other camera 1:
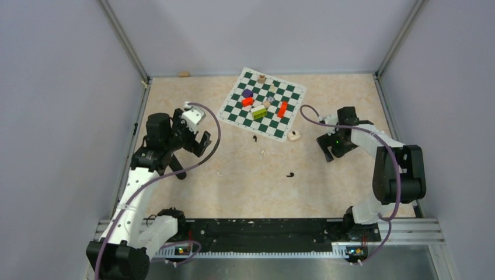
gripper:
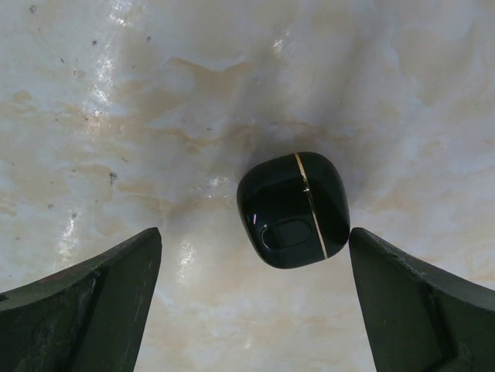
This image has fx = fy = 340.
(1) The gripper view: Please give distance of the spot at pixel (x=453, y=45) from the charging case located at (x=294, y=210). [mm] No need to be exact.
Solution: around 88 mm
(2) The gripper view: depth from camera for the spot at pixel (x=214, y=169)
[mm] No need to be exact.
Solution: around 145 mm
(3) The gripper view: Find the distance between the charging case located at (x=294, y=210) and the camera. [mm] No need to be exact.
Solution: around 133 mm
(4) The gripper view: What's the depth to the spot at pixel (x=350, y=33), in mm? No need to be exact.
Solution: around 120 mm
